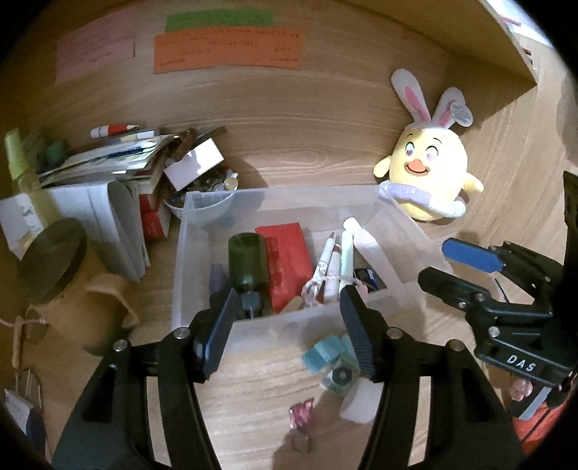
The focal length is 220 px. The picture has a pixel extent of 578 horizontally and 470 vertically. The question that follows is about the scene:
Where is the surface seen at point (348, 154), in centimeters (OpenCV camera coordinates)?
(10.2, -14.5, 36.3)

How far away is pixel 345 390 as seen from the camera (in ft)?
0.507

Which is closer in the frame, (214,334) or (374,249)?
(214,334)

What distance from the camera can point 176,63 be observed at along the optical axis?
183mm

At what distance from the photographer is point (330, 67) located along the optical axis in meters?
0.246

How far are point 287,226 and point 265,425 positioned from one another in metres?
0.211

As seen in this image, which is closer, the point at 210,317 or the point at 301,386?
the point at 210,317

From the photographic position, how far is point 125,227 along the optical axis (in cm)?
17.7

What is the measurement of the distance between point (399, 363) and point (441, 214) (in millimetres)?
311

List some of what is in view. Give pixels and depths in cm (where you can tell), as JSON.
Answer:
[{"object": "small pink wrapper", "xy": [302, 418], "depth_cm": 14.0}, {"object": "white tube", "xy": [365, 240], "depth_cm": 28.4}, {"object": "dark green bottle", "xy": [247, 266], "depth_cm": 20.1}, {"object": "red box", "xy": [287, 266], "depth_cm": 23.6}, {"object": "wooden desk", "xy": [253, 380], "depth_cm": 16.3}, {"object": "clear plastic bin", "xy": [202, 253]}]

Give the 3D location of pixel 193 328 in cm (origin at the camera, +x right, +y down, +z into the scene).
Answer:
(-3.8, 3.6, 7.8)

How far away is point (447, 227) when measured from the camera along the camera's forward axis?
0.356m

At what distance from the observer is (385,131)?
0.348m

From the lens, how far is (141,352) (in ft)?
0.215

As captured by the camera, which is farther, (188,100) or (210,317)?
(188,100)

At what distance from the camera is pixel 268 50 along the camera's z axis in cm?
20.8

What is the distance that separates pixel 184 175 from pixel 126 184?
0.237 feet

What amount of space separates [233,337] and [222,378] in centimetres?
5.6
